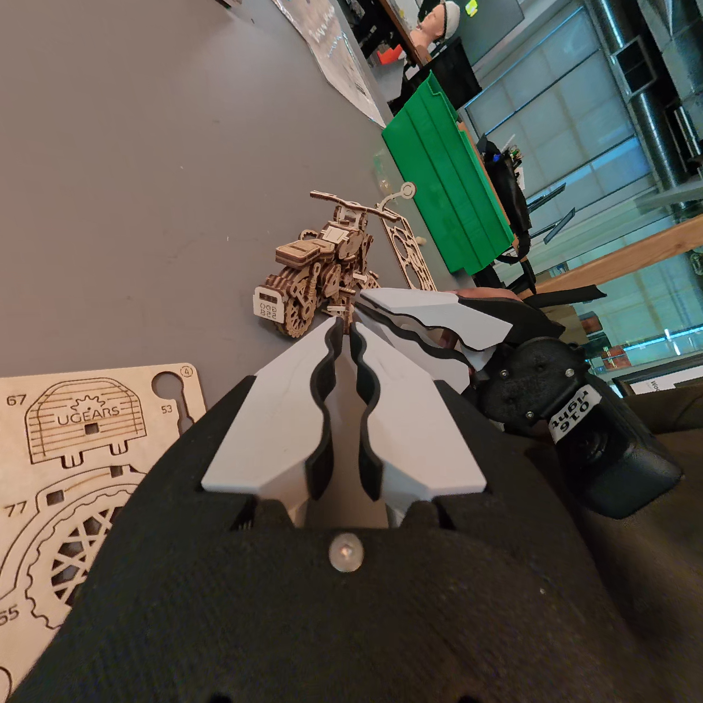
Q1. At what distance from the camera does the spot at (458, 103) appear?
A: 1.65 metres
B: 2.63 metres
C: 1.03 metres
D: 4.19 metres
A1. B

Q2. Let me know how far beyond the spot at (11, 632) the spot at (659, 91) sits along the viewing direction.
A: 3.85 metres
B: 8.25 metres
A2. A

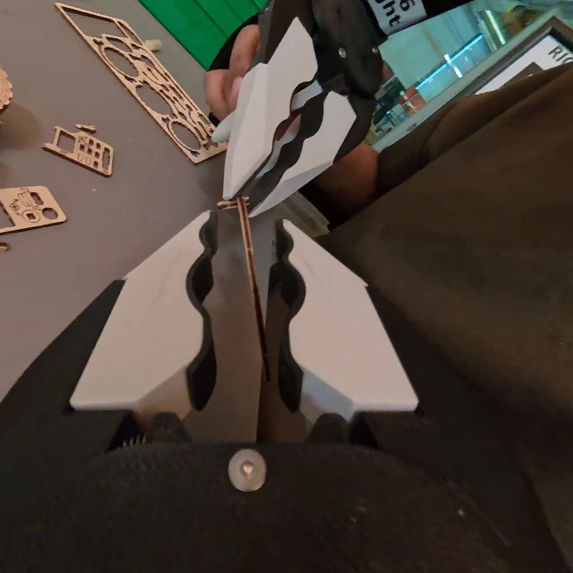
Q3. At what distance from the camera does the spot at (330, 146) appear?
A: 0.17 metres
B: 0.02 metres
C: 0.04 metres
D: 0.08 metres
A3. A

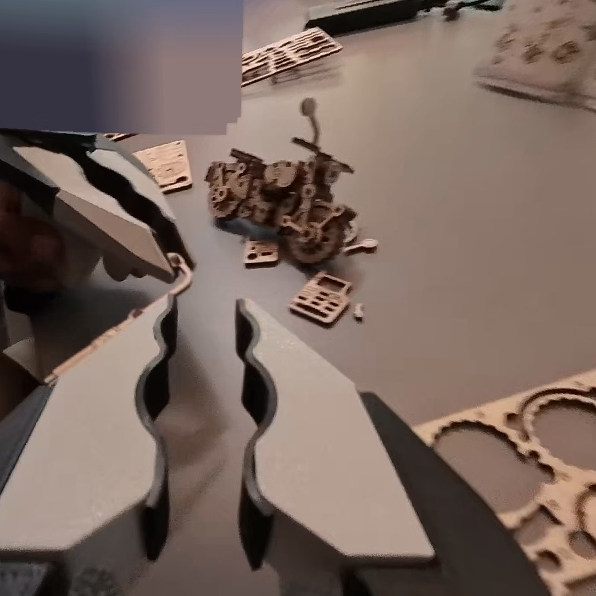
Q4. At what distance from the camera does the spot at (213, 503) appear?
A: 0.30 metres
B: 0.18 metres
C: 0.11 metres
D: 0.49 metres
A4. B

